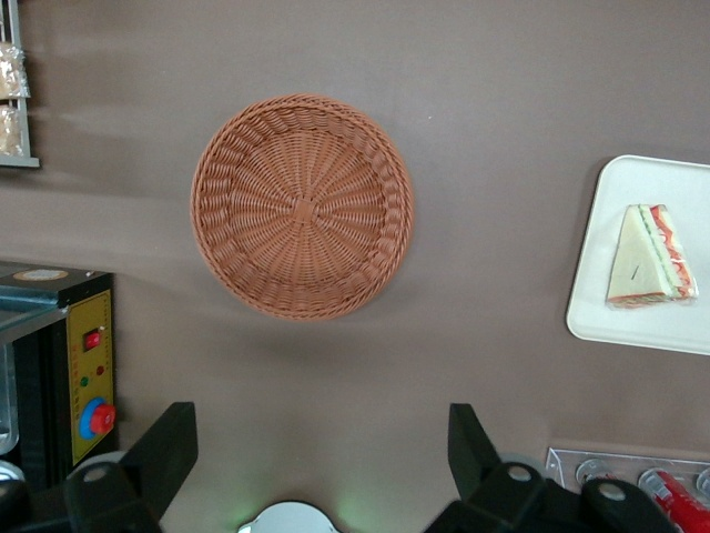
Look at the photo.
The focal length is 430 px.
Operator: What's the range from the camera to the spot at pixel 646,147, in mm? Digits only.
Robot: 582
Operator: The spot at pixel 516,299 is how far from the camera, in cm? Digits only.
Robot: 63.2
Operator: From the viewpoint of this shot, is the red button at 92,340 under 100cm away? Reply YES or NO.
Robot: YES
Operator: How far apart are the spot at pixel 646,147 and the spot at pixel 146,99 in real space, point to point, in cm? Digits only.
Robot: 68.6
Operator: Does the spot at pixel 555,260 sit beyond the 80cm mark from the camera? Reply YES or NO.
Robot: NO
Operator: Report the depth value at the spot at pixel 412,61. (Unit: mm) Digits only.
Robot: 569
